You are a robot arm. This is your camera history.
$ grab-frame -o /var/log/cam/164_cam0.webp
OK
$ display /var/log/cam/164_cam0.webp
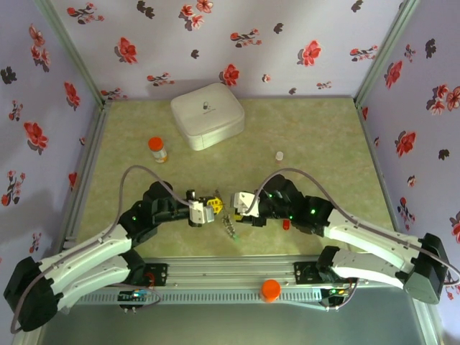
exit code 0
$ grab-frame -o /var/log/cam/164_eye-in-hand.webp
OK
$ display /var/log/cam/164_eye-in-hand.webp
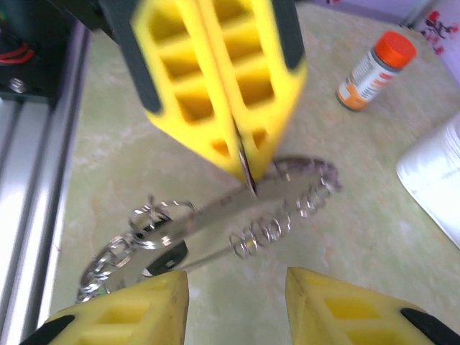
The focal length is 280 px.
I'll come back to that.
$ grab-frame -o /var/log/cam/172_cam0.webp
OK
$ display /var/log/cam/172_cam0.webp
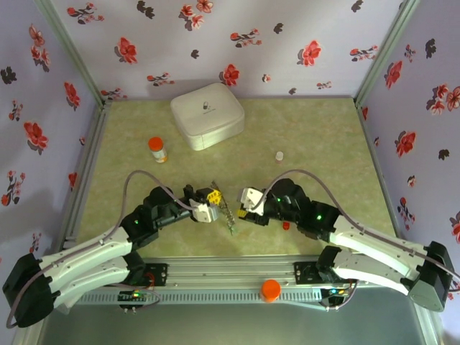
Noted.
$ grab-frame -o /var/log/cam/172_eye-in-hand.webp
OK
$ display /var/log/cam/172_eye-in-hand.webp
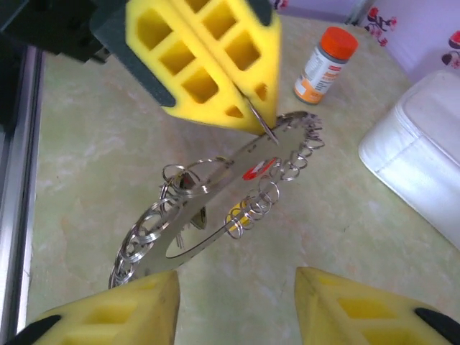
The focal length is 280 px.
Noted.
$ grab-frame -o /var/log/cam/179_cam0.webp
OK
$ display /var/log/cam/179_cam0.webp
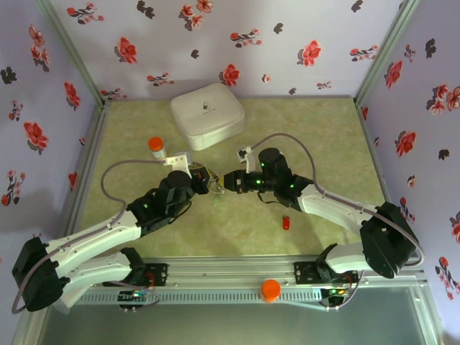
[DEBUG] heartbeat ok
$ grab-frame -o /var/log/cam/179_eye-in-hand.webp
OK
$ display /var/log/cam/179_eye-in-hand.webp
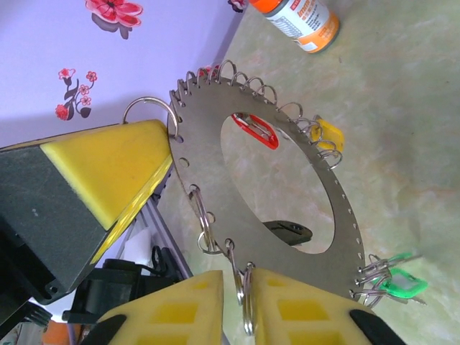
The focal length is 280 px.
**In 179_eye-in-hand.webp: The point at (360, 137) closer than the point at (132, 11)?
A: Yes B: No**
A

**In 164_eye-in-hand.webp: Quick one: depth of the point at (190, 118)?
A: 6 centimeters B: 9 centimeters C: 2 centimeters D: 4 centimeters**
B

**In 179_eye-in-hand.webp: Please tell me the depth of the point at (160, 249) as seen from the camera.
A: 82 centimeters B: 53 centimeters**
B

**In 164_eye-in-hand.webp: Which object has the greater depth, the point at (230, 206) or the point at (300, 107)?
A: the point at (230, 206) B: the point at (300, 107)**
B

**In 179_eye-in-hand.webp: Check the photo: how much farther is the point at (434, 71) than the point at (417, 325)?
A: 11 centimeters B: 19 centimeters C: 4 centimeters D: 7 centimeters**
C

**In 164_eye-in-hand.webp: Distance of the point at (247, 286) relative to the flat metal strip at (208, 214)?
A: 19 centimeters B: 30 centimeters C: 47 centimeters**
A

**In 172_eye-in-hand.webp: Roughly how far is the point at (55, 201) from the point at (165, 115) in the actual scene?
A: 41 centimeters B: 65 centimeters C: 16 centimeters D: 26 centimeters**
C

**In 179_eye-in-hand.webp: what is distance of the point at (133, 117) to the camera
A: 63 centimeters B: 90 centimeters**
A

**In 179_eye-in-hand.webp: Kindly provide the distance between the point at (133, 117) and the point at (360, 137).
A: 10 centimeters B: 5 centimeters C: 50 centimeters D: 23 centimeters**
C

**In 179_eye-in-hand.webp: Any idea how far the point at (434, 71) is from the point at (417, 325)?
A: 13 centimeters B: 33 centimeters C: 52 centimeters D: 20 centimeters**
D

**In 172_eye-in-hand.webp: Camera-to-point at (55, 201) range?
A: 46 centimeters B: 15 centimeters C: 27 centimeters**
C

